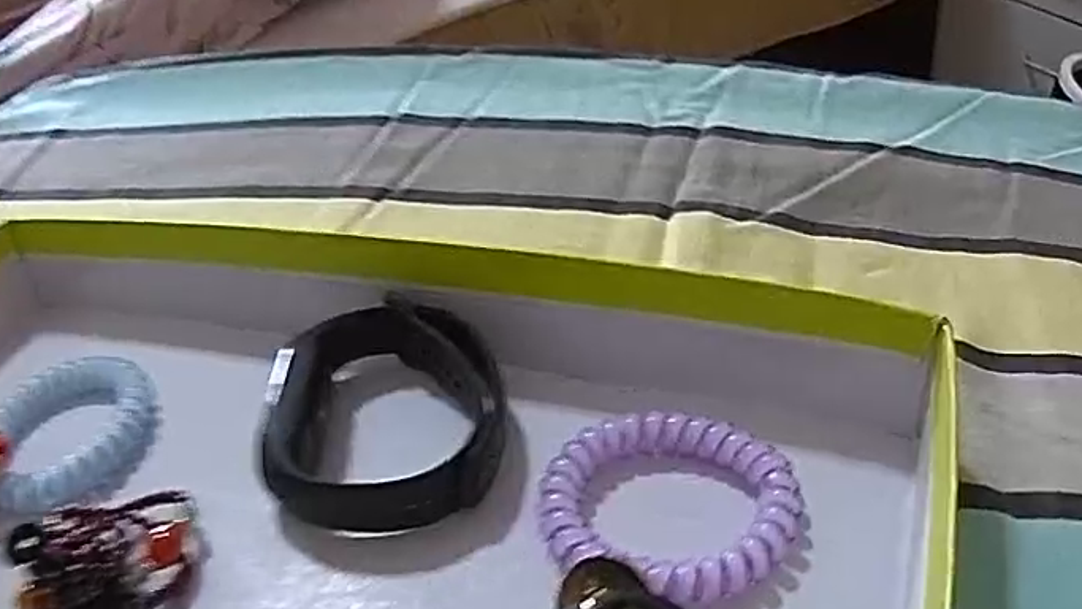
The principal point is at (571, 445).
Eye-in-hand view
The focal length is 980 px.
What are the camera-frame x, y, z coordinates of the black wristband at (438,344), in cm? The axes are x right, y down, z forward. Answer: (-3.0, -2.4, 22.8)
